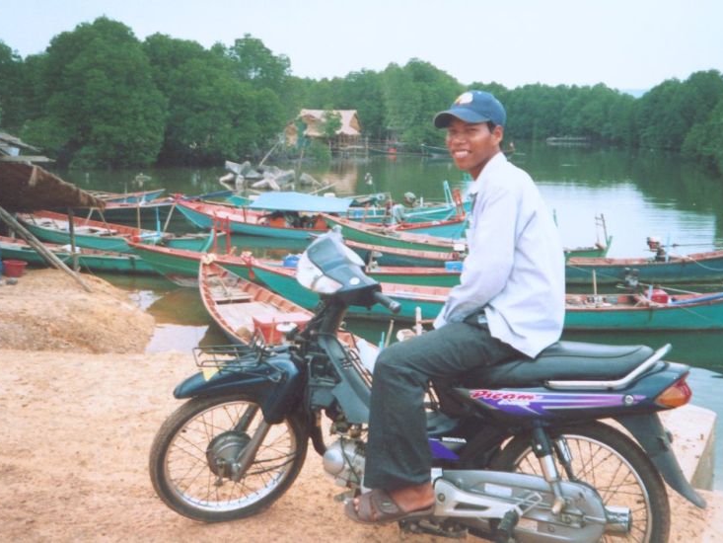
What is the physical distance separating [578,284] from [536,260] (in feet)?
56.1

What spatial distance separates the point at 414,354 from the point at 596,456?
0.93 metres

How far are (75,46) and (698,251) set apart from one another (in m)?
47.2

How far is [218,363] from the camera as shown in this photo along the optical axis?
3.15 metres

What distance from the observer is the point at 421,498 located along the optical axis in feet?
8.68

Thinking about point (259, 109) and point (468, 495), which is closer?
point (468, 495)

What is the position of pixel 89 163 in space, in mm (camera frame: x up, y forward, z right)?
(7575, 49635, -19095)

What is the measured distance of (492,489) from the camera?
8.78ft

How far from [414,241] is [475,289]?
60.9ft

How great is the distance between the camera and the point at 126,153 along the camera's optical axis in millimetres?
51297

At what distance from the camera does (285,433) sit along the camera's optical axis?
3448mm

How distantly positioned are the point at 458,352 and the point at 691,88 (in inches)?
3203

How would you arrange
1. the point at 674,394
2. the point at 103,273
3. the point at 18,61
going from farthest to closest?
the point at 18,61, the point at 103,273, the point at 674,394

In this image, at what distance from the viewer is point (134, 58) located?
52204mm

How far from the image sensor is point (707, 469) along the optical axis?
447cm

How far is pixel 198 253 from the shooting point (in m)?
16.7

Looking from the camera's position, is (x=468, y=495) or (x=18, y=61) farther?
(x=18, y=61)

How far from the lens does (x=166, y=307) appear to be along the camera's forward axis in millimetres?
15324

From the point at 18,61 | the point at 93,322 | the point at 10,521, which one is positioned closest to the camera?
the point at 10,521

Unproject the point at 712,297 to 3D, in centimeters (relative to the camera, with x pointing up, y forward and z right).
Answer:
(-49, 1327, 657)

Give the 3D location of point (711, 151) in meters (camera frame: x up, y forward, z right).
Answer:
(8.97, 53.10, 26.21)

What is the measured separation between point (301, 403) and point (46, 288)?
34.6ft

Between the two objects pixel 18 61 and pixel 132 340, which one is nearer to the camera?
pixel 132 340
